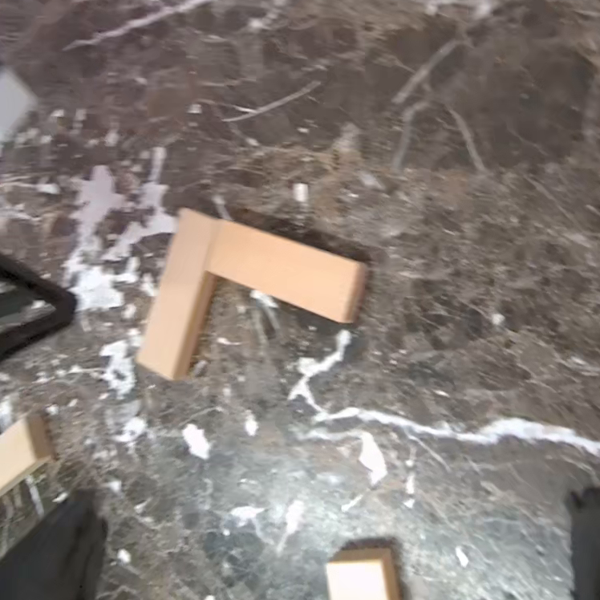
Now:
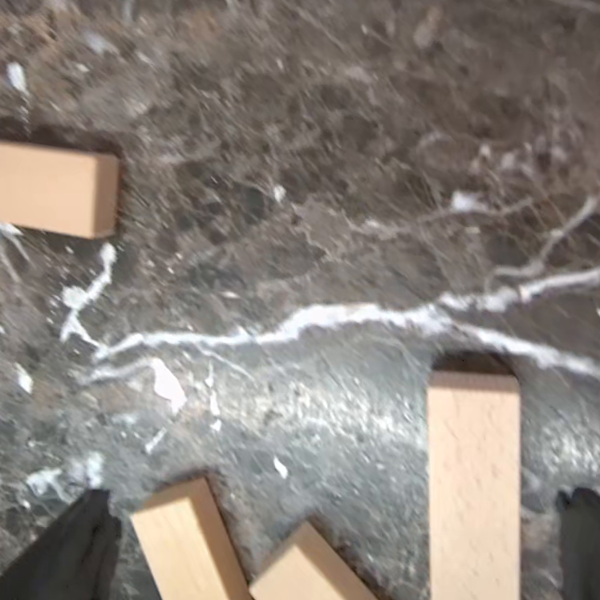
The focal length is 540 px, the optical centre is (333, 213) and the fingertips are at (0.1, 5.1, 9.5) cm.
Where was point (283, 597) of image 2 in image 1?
out of view
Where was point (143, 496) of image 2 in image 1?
[331, 551]
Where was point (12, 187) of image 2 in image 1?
[286, 272]
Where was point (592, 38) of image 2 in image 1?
out of view
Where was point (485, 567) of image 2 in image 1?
out of view
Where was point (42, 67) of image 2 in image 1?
[322, 189]
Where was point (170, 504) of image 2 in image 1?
[361, 564]
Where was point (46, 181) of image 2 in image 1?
[313, 273]
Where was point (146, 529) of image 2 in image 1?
[336, 582]
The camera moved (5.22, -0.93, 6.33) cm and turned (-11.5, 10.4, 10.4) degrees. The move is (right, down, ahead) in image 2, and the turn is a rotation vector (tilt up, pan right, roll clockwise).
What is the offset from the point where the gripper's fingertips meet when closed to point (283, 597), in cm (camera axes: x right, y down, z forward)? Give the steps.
Match in image 1: out of view, so can't triangulate
Estimated depth ≈ 20.1 cm
Right of the camera ≈ -1.9 cm
Down from the camera ≈ 13.4 cm
Offset = (right, down, depth) - fingertips = (-1.9, 13.4, 20.1) - (0.1, 5.1, 9.5) = (-2.0, 8.3, 10.6) cm
Would the fingertips close on that exact spot? no
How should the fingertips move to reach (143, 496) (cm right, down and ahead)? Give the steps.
Match in image 1: (331, 551)
Lens distortion: small
Without the rotation = (331, 551) rotated by (11.5, -10.4, -10.4) degrees = (284, 421)
Disparity in x = 284 - 143 = 141 px
Pixels from centre = 284 - 333 = -49 px
Depth = (focal length × move right - pixels from centre × move ahead) / disparity = (540 × 5.22 - (-49) × 6.33) / 141 = (2818.8 - (-310.17)) / 141 = 3128.97 / 141 = 22.2 cm
Right of the camera ≈ -7.8 cm
Down from the camera ≈ 10.8 cm
Offset = (right, down, depth) - fingertips = (-7.8, 10.8, 22.2) - (0.1, 5.1, 9.5) = (-7.9, 5.7, 12.7) cm
Would the fingertips close on that exact spot? no
